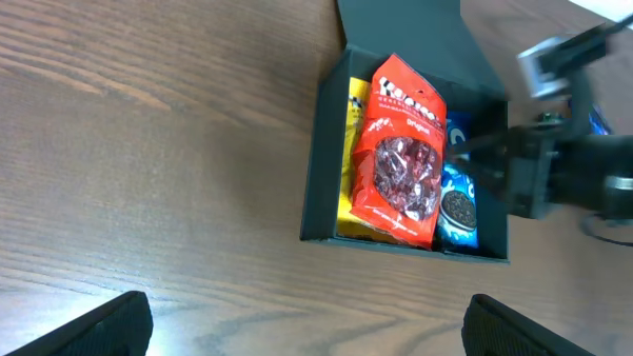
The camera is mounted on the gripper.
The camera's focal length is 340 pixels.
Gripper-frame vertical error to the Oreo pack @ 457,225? 122 mm down.
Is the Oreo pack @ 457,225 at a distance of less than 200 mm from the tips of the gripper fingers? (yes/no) No.
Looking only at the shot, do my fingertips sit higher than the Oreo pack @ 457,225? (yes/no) No.
